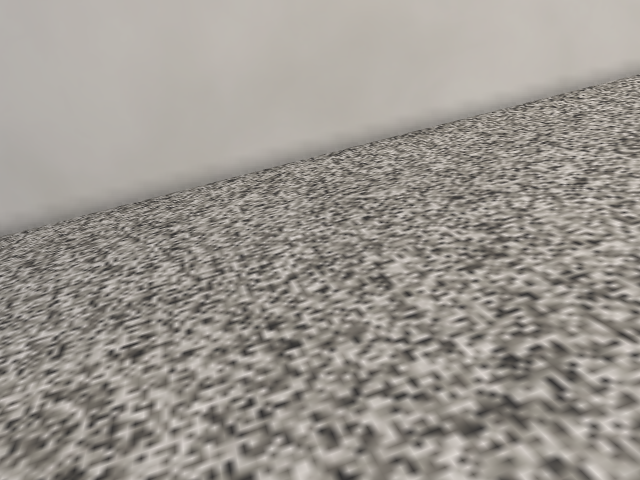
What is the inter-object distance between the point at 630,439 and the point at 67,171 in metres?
0.92

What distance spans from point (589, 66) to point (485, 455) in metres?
1.11

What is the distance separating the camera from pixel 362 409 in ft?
1.12

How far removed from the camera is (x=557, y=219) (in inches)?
21.80

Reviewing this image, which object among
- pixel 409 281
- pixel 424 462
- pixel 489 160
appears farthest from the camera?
pixel 489 160

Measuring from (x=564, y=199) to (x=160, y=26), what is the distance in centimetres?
70.0

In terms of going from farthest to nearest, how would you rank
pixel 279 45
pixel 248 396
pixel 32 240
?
pixel 279 45 > pixel 32 240 > pixel 248 396

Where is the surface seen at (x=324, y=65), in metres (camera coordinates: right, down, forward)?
(0.008, -0.328, 0.991)

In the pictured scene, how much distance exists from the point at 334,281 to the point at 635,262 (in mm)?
264

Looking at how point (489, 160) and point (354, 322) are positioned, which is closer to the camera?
point (354, 322)

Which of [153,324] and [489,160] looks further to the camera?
[489,160]

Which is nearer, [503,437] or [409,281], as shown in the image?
[503,437]

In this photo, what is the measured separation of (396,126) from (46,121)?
0.64 m

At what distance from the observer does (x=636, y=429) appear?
28.6cm

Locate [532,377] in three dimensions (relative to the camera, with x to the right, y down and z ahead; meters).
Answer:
(0.137, 0.088, 0.339)

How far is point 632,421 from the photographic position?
0.29 metres

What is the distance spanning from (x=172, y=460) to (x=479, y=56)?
99.1 cm

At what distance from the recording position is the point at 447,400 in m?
0.33

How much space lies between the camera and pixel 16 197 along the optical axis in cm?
91.7

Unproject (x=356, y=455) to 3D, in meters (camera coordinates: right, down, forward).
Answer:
(0.021, 0.125, 0.306)

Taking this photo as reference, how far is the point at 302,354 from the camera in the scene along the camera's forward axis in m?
0.41

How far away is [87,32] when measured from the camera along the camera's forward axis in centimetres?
86.9

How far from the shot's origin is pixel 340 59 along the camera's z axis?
0.99 m
